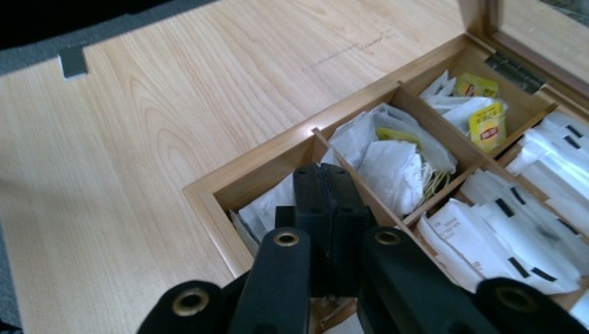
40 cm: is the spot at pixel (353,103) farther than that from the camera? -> no
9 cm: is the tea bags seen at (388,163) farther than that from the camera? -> yes
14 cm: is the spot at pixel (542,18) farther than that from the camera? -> yes
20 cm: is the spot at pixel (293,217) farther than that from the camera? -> no
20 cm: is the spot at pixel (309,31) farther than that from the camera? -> yes
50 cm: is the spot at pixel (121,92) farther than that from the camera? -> no
